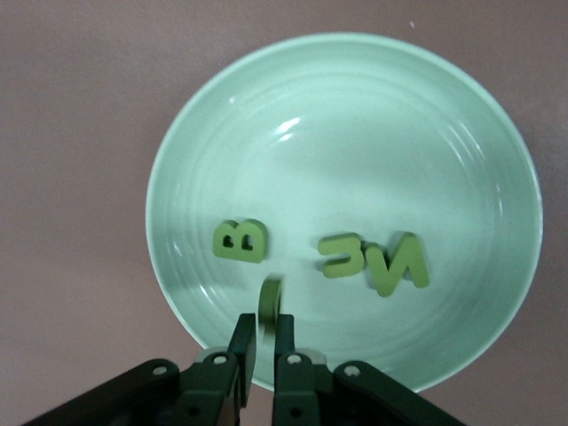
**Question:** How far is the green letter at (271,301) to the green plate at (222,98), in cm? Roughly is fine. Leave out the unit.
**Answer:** 10

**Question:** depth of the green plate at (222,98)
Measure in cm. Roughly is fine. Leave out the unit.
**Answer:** 17

